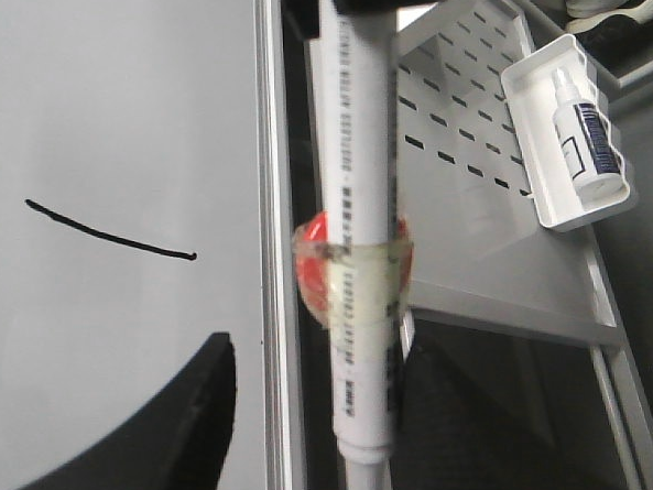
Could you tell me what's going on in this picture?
A white marker is held up close to the camera in front of a whiteboard with a short black line on it, with a bottle in a white tray off to the right.
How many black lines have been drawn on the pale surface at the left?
Just one
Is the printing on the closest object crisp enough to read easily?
No, it's mostly blurry
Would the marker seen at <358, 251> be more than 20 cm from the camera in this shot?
no
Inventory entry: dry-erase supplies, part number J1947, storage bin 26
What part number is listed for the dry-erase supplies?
The part number listed is J1947.
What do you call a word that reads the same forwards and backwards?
A palindrome
